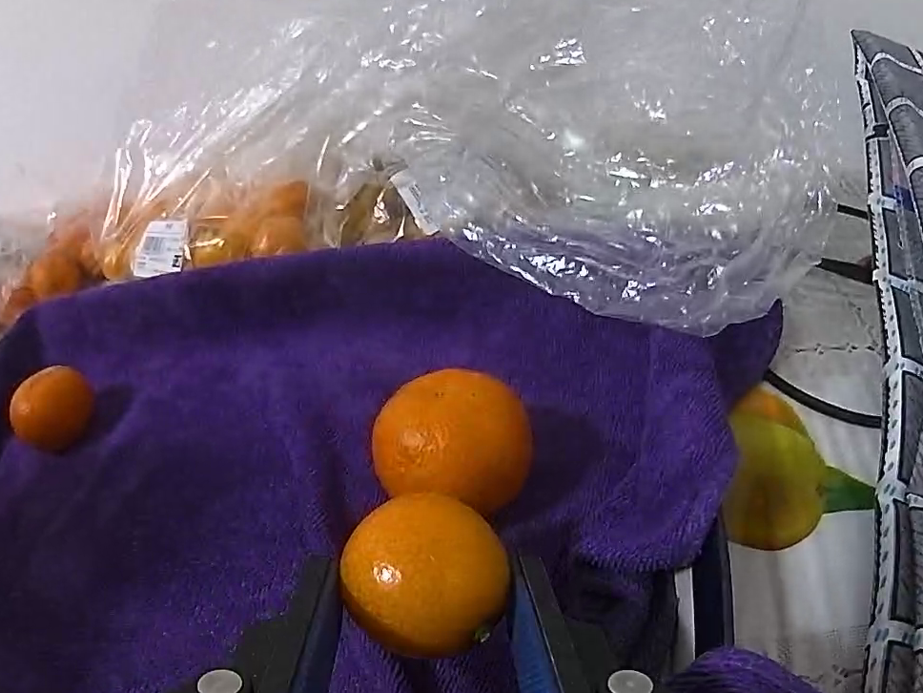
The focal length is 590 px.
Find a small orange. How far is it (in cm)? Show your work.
Position in the image: (452, 434)
Edge pixels: (374, 422), (532, 453)
Span in pixels = √((532 - 374)² + (453 - 422)²) = 161 px
True span ≈ 4.2 cm
Depth = focal length · true span / span in pixels = 590 · 4.2 / 161 = 15.4 cm
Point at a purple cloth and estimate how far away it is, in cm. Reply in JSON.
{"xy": [87, 577], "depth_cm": 17.7}
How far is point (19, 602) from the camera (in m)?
0.174
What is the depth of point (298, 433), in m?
0.205
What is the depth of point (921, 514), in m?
0.109
